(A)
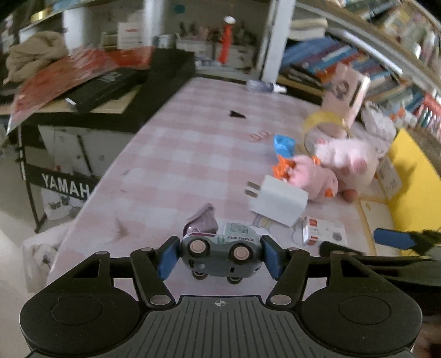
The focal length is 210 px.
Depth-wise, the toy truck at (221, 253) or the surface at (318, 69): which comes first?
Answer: The toy truck at (221, 253)
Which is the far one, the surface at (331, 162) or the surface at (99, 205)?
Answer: The surface at (331, 162)
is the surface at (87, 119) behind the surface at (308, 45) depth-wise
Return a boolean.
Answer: False
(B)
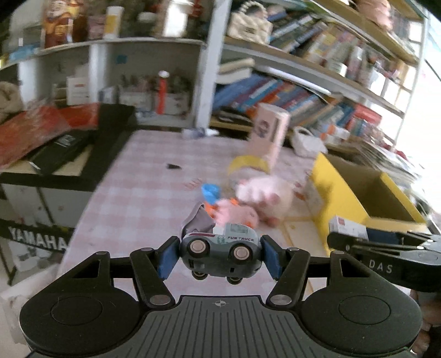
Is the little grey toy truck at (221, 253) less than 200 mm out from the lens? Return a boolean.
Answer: True
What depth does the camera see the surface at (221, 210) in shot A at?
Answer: 231 mm
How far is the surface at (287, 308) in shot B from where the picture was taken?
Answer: 56 mm
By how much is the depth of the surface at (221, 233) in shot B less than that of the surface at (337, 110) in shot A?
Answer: 230 mm
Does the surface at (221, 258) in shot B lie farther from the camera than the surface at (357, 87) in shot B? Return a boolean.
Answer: False
